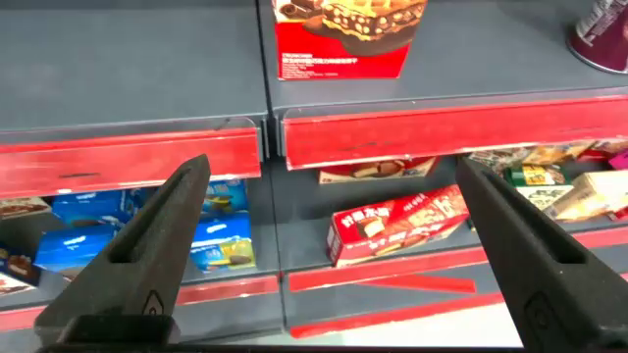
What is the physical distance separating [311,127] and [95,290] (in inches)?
7.02

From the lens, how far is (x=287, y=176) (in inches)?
26.16

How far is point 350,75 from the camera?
240 mm

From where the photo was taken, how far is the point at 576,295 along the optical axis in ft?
0.221

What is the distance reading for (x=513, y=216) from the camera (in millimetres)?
91

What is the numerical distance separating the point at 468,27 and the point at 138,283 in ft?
1.075

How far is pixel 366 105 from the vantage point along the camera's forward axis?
0.234 meters

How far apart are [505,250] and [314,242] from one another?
1.700ft

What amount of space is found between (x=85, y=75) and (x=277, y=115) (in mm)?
148

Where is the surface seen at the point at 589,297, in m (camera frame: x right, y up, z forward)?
(0.058, -0.025, 0.067)

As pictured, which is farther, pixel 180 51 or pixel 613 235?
pixel 613 235

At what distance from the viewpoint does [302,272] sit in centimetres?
57.3

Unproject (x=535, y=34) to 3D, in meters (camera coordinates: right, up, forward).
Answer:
(0.207, 0.132, 0.295)

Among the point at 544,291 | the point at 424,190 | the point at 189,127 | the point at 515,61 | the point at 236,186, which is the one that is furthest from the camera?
the point at 424,190

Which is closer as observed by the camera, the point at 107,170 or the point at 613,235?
the point at 107,170

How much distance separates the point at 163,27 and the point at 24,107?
0.118 metres

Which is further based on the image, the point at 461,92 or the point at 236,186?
the point at 236,186

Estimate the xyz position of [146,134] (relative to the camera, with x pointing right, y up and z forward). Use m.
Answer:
(-0.115, 0.029, 0.220)

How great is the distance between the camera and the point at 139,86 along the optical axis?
0.235 meters

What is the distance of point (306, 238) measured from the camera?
0.600 meters

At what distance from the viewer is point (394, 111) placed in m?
0.236

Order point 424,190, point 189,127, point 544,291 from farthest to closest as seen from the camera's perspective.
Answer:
point 424,190 → point 189,127 → point 544,291

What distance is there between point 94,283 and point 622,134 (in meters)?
0.385
